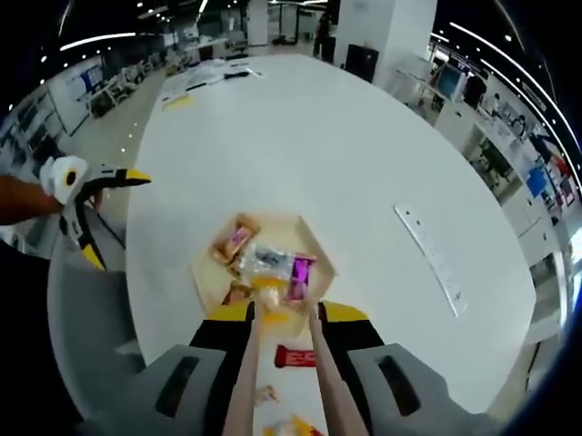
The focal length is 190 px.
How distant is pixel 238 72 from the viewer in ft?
2.77

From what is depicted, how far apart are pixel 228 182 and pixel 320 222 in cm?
21.5

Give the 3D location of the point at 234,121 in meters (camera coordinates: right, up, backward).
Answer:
(-0.171, 0.314, -0.543)

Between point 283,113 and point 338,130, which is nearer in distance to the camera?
point 338,130

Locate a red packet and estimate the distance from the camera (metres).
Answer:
(296, 355), 0.226 metres

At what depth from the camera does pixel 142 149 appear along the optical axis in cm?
48.6

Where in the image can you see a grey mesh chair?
[82,301]

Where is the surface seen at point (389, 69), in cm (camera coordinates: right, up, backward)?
(134.9, 199.0, -169.8)

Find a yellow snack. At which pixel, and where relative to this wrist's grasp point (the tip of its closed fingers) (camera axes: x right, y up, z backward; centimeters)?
(273, 295), offset (-3.2, -5.4, -13.3)

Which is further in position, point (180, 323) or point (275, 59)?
point (275, 59)

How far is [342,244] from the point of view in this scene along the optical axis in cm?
33.6

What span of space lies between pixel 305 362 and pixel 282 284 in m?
0.13

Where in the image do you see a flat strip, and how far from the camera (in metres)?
[432, 258], 0.318 metres

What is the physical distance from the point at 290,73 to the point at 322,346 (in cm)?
119.7

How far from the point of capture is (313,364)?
0.22 m

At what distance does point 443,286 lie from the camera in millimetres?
285

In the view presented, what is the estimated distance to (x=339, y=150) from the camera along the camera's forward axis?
18.72 inches

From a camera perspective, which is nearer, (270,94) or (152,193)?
(152,193)

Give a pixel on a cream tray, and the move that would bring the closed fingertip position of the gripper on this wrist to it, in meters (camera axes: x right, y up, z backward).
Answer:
(313, 239), offset (0.029, 0.024, -0.177)

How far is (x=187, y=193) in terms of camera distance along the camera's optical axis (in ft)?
1.27

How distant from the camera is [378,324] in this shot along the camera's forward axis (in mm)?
259

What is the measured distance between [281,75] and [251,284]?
103.1 centimetres
